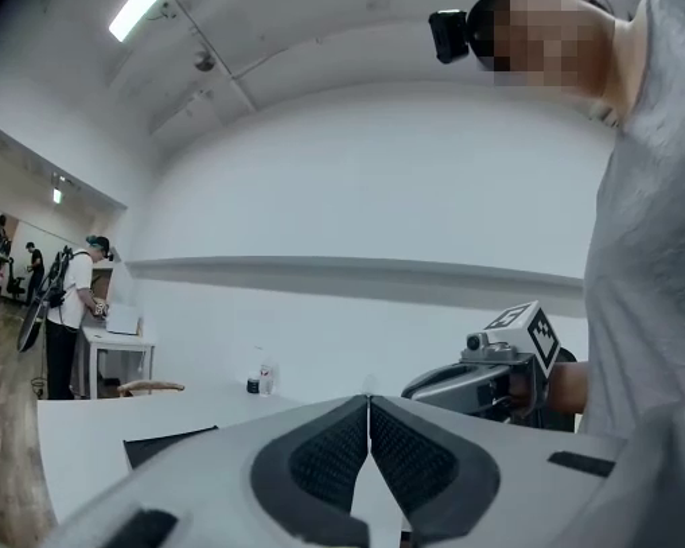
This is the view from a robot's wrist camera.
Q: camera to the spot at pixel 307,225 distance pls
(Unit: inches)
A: 40.6 inches
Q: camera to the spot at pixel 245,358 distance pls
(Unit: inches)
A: 43.3 inches
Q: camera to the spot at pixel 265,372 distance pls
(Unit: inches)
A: 37.7 inches
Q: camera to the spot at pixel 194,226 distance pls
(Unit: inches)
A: 54.6 inches
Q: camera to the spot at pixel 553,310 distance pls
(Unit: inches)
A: 26.4 inches
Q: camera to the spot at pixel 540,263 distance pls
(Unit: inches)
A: 25.3 inches
